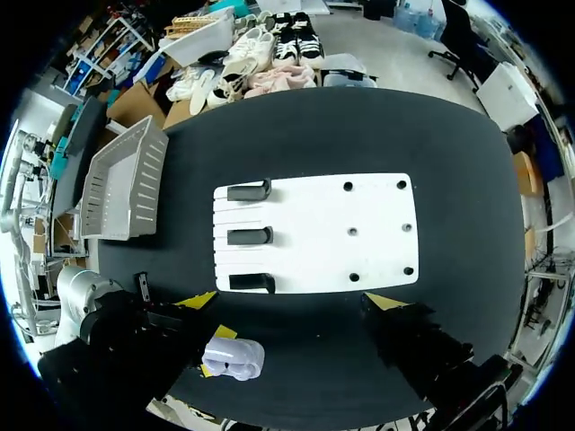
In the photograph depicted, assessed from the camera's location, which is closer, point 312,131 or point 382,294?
point 382,294

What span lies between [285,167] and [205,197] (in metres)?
0.142

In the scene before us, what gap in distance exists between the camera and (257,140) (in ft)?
0.938

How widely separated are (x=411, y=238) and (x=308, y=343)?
0.215m

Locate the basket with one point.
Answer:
(120,180)

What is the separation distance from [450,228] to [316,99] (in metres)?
0.313

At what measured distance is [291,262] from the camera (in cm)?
25.2

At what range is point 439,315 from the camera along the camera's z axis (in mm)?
213

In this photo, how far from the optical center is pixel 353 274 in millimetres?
232

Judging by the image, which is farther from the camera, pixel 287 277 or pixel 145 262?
pixel 145 262

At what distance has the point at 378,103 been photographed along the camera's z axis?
0.259 meters

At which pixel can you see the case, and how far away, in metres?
[235, 358], 0.100 metres

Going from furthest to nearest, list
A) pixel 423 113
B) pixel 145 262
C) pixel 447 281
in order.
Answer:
1. pixel 145 262
2. pixel 423 113
3. pixel 447 281

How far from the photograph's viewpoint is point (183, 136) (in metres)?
0.318

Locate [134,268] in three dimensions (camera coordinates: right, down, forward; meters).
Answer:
(-0.356, 0.096, 0.312)

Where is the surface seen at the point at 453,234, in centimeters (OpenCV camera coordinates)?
(25.8, 1.5, 22.1)

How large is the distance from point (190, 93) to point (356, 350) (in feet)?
3.337

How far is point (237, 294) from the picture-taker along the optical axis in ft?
0.877

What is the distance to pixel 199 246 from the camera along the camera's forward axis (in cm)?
28.5
